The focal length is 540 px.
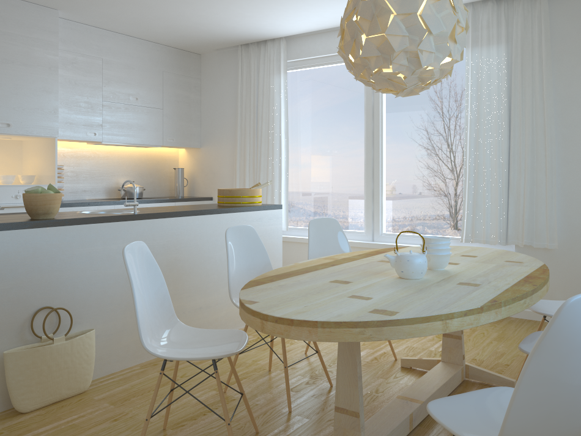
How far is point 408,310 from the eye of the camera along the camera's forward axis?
185 centimetres

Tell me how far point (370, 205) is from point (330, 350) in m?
2.00

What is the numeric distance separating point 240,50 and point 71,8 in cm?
193

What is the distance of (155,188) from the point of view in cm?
660

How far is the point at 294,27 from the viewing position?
210 inches

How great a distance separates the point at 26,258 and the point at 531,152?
3745 millimetres

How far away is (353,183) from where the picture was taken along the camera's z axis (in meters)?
5.55

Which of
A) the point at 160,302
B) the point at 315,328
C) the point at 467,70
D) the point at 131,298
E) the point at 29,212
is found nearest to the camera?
the point at 315,328

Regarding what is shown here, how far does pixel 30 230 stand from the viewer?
288 centimetres

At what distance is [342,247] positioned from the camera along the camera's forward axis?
384cm

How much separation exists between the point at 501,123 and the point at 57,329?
365cm

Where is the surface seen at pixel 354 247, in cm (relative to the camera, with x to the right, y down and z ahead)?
(64, 29, 548)

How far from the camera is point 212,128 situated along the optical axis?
6.51m

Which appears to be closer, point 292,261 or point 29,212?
point 29,212

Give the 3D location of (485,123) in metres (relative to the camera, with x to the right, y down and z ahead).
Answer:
(1.66, -0.81, 4.55)

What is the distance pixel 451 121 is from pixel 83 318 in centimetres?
350

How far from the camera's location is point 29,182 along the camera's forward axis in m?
4.99

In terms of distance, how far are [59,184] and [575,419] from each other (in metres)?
4.93

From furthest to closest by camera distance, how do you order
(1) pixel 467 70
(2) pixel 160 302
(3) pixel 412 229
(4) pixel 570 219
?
(3) pixel 412 229, (1) pixel 467 70, (4) pixel 570 219, (2) pixel 160 302

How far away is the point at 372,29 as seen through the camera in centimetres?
239

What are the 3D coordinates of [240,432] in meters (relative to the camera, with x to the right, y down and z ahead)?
(-0.23, 0.99, 2.58)

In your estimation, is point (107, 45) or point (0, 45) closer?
point (0, 45)

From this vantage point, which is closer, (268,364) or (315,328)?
(315,328)
